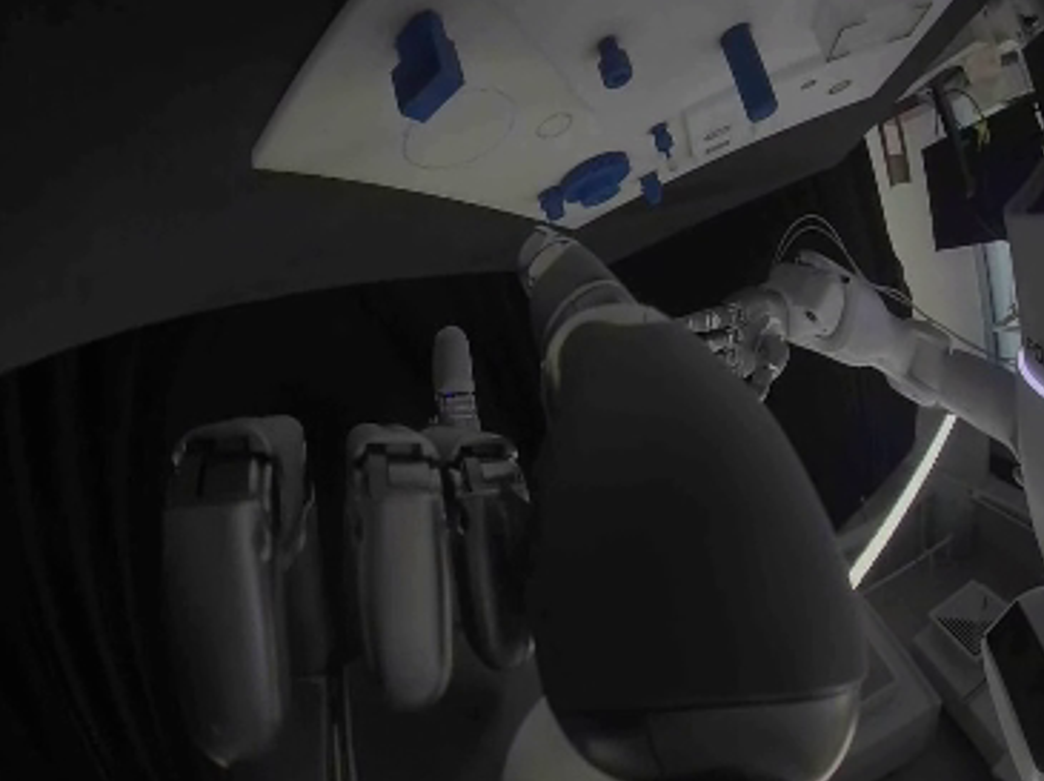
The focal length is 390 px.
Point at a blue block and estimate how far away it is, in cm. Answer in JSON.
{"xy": [427, 70], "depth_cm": 10.5}
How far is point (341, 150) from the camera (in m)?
0.15
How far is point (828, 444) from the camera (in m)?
1.23
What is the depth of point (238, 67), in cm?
8.8
